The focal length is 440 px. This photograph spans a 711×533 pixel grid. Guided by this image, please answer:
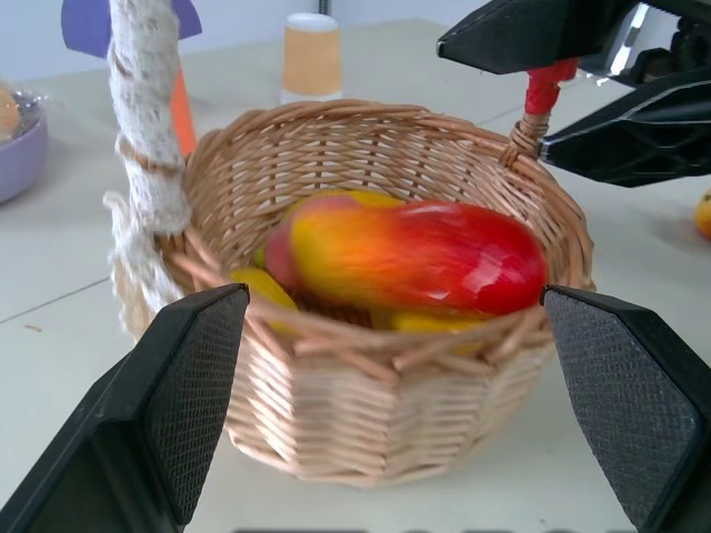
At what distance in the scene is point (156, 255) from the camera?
0.146 metres

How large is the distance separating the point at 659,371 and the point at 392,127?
0.228 m

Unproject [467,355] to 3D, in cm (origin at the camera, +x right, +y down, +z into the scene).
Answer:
(3.4, 2.7, 13.4)

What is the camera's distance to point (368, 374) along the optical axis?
131mm

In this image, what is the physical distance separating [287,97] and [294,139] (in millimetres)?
234

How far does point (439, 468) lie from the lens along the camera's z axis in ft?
0.643

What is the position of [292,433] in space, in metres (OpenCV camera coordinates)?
(-0.023, 0.062, 0.162)

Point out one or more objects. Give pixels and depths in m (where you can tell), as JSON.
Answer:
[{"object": "wall", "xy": [242, 22]}, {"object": "elongated red-yellow fruit", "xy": [413, 253], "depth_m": 0.179}]

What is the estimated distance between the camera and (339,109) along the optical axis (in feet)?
0.836

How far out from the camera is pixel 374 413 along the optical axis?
5.82 inches

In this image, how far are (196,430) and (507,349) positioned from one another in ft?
0.322

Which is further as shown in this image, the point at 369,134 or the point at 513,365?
the point at 369,134

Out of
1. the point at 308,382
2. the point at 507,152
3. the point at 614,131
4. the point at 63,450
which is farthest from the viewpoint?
the point at 507,152

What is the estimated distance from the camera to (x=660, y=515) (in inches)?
2.52

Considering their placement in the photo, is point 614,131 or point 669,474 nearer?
point 669,474

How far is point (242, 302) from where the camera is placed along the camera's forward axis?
0.102m

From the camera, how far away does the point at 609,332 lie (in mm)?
78

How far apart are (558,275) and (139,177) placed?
0.168 metres
